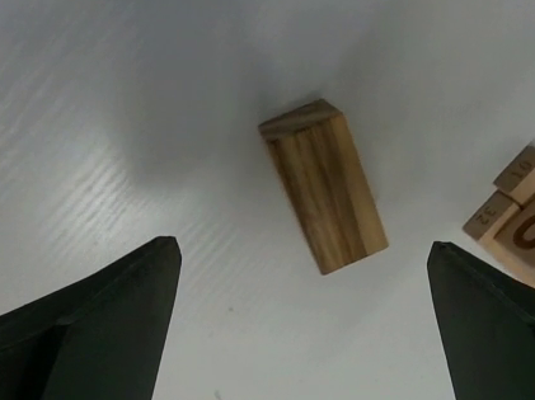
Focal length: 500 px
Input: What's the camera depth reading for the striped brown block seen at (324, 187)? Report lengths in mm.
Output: Approximately 184 millimetres
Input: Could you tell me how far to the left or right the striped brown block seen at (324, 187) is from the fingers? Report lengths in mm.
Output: Right 9 millimetres
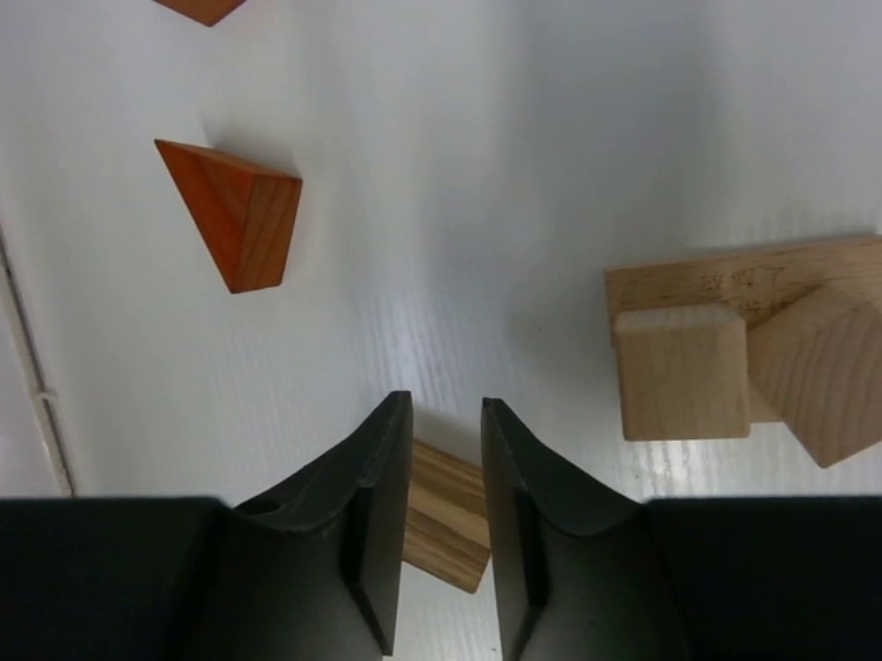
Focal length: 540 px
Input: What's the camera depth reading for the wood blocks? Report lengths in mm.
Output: Approximately 132 millimetres
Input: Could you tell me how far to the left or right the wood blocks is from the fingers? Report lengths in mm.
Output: Right 59 millimetres
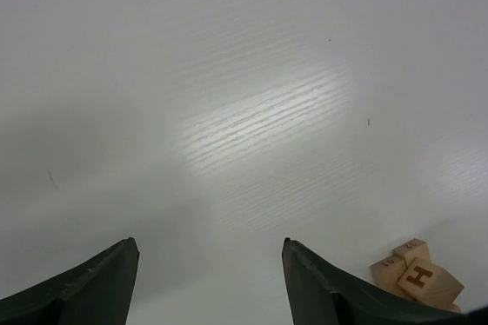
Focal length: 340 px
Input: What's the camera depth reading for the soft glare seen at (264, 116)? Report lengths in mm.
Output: Approximately 260 millimetres
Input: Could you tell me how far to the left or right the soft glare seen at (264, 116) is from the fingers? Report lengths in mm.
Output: Right 39 millimetres
